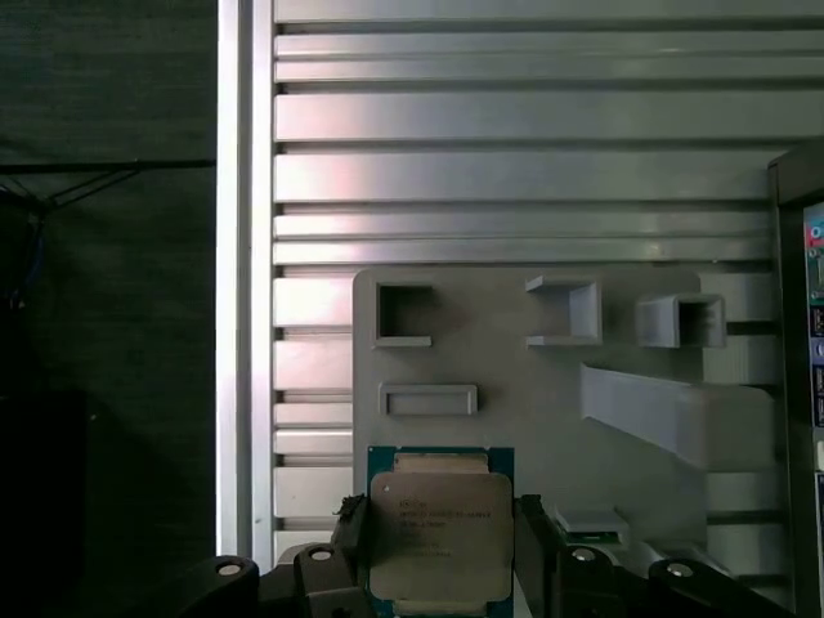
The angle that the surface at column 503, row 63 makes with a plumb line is 90°.
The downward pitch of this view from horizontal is 87°.
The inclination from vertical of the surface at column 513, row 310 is 89°.
